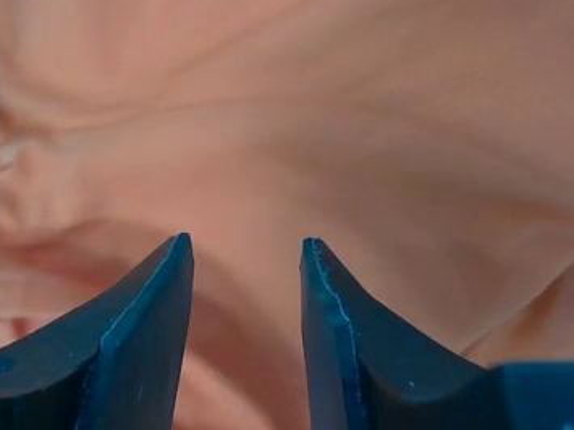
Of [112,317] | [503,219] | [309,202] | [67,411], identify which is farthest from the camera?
[309,202]

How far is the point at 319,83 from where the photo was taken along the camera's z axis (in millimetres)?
176

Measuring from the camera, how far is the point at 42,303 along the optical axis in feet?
0.800

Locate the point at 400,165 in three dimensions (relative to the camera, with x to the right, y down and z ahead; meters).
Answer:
(0.031, -0.014, 0.173)

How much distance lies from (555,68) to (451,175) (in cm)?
3.6

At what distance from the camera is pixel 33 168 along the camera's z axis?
0.230 m

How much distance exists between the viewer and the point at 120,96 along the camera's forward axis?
0.210m

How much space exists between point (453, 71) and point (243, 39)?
0.203 ft

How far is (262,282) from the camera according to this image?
0.206 m

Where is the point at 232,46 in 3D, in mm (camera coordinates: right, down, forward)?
(-16, -50, 186)

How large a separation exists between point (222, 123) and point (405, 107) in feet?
0.193

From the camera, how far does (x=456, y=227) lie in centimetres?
17.0

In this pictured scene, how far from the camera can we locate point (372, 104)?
17.1cm

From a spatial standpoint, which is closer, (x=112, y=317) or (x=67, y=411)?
(x=67, y=411)

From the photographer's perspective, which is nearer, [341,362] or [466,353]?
[341,362]

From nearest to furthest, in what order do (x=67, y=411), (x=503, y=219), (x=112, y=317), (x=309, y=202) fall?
(x=67, y=411), (x=112, y=317), (x=503, y=219), (x=309, y=202)

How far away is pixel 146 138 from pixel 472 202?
10.9 cm

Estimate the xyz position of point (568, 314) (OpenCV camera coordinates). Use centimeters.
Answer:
(7.3, 2.6, 16.6)

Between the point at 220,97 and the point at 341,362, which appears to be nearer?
the point at 341,362

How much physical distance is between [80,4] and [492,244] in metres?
0.152

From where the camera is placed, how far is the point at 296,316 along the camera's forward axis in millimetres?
204

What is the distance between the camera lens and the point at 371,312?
9.8 centimetres

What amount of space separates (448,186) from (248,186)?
0.063 m
